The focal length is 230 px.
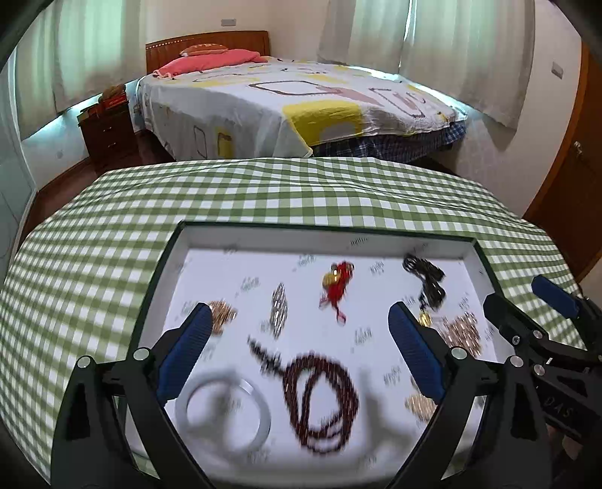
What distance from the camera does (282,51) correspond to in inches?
71.78

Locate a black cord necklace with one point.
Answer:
(424, 277)

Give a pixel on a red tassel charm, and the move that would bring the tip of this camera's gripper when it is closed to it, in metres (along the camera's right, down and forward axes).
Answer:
(336, 285), offset (0.032, 0.003, 0.073)

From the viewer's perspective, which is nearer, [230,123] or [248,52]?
[230,123]

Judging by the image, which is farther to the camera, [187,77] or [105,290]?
[187,77]

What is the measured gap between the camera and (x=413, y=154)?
0.809 meters

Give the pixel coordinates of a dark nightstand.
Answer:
(109, 132)

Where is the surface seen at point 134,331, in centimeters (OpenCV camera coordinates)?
(-12.0, 6.3, 12.6)

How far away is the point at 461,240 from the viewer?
0.716ft

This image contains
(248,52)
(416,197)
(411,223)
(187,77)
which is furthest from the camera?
(248,52)

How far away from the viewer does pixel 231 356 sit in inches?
6.09

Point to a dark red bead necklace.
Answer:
(320, 399)

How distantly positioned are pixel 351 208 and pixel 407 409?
220mm

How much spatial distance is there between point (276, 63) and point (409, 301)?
199.0 cm

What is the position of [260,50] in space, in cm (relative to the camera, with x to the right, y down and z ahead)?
(-44.6, -208.9, 185.1)

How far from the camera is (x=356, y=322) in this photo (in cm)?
18.1

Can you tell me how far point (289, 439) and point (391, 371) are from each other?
0.304 feet

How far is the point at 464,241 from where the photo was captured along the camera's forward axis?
0.718 feet

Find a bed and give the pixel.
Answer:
[286, 105]

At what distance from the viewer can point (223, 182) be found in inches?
12.07

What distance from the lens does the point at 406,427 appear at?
0.119 meters

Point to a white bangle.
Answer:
(226, 409)

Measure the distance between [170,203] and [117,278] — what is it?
12.4 cm
